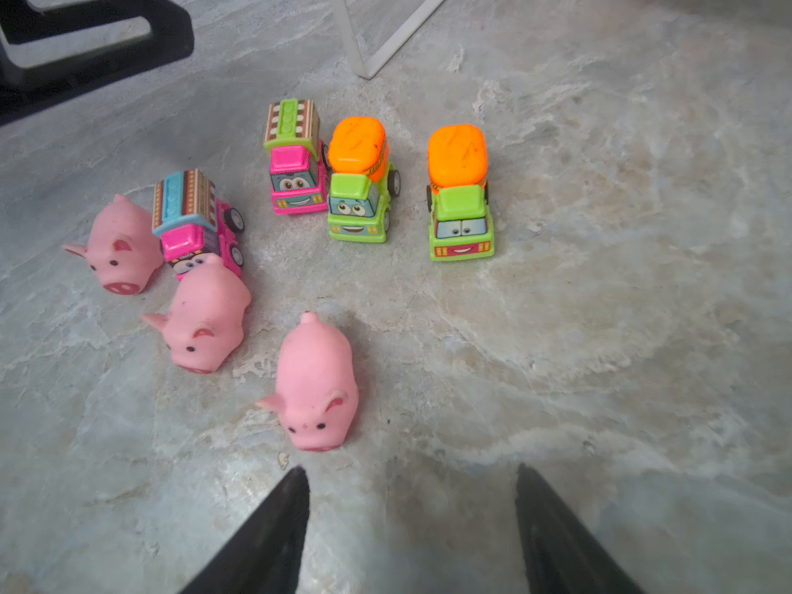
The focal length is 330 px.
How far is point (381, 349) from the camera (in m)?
0.152
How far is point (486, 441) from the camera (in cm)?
13.1
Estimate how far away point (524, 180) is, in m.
0.174
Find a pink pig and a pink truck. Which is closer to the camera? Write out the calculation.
Pink pig: at (313, 401), depth ≈ 12.1 cm
Pink truck: at (197, 223), depth ≈ 16.1 cm
Compare the depths: 12.1 < 16.1
Answer: pink pig
